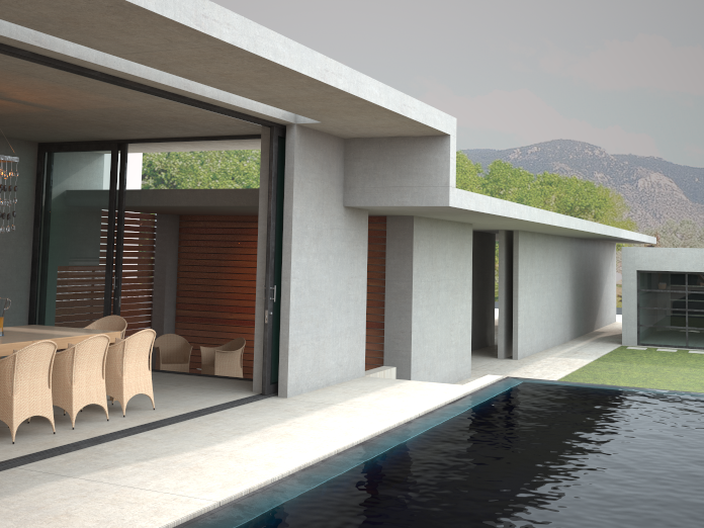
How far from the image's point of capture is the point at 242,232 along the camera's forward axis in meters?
16.2

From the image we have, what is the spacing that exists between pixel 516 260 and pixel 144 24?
15894 mm

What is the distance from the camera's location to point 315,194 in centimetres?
1126

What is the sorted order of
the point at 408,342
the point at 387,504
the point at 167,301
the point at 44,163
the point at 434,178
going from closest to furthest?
the point at 387,504 < the point at 434,178 < the point at 44,163 < the point at 408,342 < the point at 167,301

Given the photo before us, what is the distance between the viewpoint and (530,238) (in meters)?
22.0

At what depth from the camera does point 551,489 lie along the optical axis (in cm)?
698

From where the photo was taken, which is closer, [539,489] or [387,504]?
[387,504]

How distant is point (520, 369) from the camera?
1909cm

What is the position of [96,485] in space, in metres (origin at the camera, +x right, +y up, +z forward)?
(-1.86, -1.60, 6.68)

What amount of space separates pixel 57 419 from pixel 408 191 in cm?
516

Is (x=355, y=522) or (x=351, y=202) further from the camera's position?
(x=351, y=202)

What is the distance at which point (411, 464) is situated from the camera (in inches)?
300

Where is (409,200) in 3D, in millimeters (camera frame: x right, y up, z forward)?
(745, 827, 11642)

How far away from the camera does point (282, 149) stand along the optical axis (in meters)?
10.9

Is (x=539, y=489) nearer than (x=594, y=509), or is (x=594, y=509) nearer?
(x=594, y=509)

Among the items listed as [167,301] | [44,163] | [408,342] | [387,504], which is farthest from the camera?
[167,301]

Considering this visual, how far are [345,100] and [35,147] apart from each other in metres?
6.42

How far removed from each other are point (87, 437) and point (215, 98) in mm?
3514

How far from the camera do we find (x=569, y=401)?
11.2 m

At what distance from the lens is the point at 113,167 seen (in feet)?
42.0

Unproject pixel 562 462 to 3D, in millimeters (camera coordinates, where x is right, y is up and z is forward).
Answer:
(1794, -1678, 7859)

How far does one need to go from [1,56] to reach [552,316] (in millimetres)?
19413

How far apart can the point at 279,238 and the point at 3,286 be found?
15.3 ft
